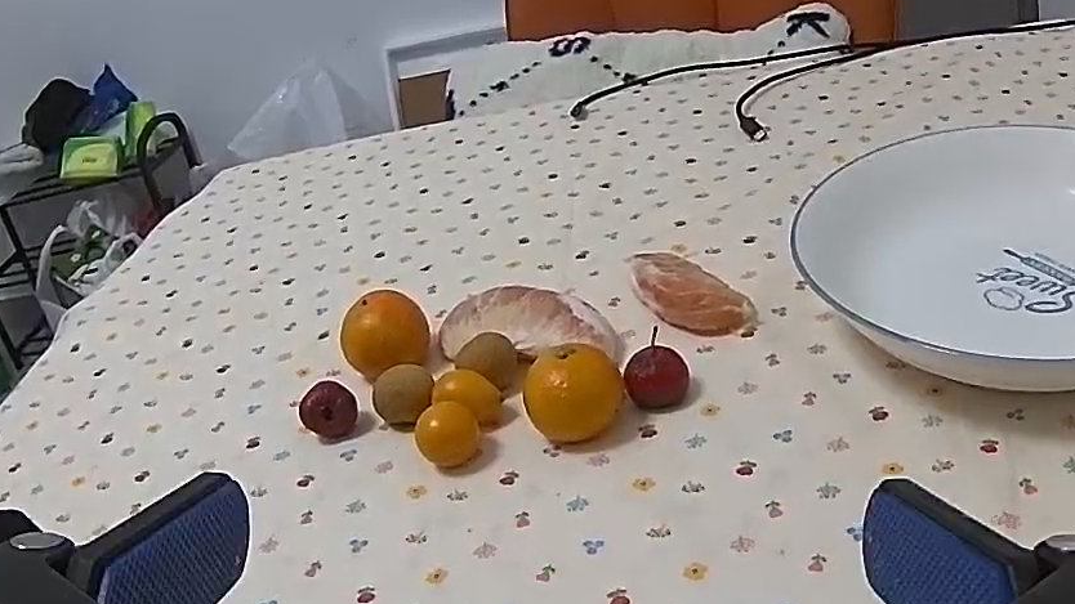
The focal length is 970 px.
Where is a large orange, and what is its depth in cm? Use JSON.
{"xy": [383, 329], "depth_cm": 42.4}
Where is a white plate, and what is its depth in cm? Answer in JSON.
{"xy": [1007, 254], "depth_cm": 40.7}
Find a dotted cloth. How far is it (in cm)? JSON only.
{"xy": [655, 585], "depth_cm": 29.3}
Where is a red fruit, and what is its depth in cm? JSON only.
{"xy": [326, 411], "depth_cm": 39.8}
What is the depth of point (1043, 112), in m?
0.55
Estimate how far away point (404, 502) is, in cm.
35.6
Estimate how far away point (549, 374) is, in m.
0.36
